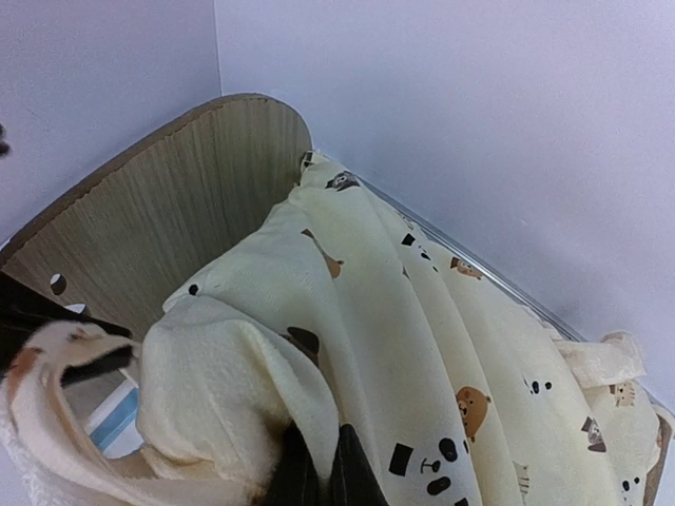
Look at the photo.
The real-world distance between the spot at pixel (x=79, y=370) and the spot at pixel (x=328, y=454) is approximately 12.5 cm.
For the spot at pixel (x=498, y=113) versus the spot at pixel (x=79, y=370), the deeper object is the spot at pixel (x=498, y=113).
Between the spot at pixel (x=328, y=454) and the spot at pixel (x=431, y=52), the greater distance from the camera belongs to the spot at pixel (x=431, y=52).
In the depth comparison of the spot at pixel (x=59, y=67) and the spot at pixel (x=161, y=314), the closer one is the spot at pixel (x=161, y=314).
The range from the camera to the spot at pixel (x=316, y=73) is 51.1 cm.
